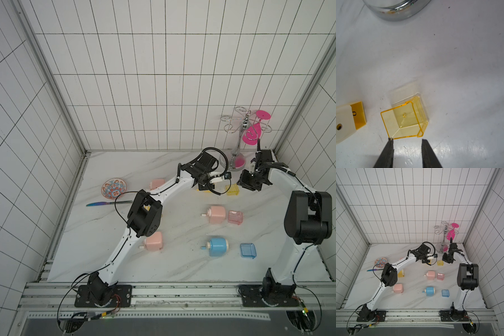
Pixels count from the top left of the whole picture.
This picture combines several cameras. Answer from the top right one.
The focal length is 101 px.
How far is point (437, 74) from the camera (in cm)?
14.9
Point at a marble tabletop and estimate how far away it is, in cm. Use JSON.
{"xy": [469, 76], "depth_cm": 13.4}
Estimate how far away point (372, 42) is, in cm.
18.4
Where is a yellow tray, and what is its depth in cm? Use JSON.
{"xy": [404, 122], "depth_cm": 17.8}
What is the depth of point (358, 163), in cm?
23.5
